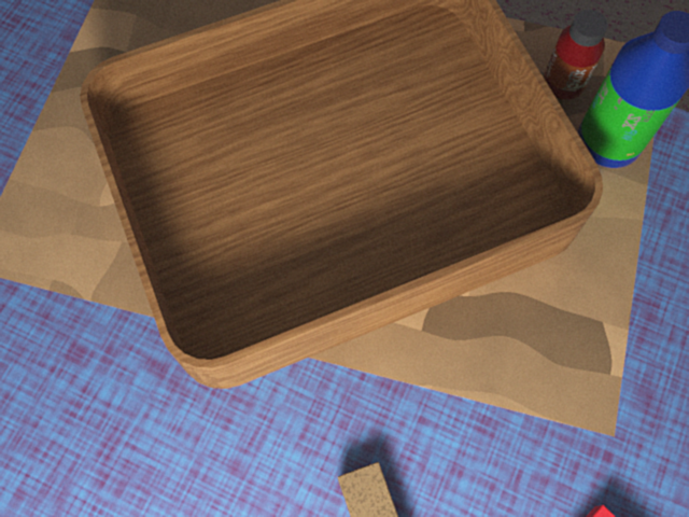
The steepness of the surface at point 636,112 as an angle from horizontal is 90 deg.
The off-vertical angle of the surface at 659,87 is 29 deg.
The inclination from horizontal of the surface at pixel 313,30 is 90 deg.
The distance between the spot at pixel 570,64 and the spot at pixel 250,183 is 0.312 m.
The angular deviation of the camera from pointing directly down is 22 deg.
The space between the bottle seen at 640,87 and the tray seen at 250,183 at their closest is 0.036 m.
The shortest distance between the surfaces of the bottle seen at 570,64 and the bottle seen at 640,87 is 0.022 m.
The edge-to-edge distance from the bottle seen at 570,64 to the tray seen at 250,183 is 0.037 m.
